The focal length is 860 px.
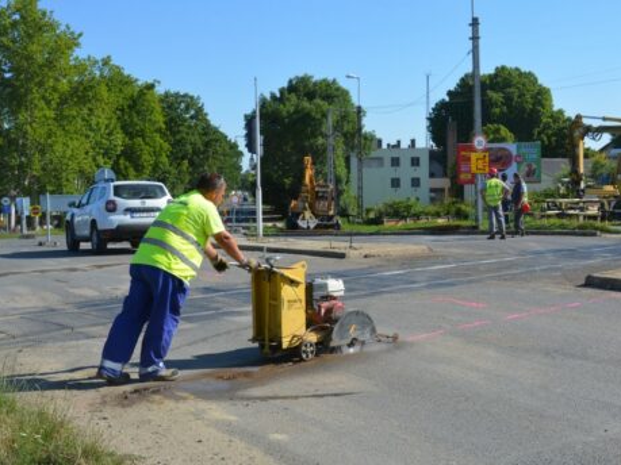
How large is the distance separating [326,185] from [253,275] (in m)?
34.0

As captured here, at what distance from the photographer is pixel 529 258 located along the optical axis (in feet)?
52.9

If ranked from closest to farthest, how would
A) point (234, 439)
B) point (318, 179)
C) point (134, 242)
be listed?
point (234, 439), point (134, 242), point (318, 179)

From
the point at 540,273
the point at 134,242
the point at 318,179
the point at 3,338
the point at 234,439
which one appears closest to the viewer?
the point at 234,439

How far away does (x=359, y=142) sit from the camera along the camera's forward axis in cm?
5177

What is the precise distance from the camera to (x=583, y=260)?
15.6m

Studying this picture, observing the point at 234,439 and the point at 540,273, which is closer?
the point at 234,439

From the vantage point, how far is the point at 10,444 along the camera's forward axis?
4.60 m

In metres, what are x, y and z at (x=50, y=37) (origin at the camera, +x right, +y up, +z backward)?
(-17.01, 12.82, -56.95)

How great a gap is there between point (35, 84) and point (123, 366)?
2080 inches

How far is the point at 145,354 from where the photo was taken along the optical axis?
668 cm

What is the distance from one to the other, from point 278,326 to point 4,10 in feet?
181

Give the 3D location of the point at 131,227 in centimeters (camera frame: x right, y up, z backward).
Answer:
(-398, 11, -1932)

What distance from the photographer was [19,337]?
9080 mm

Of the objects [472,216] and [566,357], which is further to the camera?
[472,216]

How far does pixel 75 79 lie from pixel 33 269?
44.3 metres

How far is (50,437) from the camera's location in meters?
4.62

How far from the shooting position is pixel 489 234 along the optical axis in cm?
2377

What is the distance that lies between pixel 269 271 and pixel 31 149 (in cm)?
5283

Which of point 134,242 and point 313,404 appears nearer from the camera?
point 313,404

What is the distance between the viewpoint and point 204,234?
687 cm

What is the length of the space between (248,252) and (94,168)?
150 feet

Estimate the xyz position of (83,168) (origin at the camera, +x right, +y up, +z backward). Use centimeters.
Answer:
(-1559, 441, -5955)
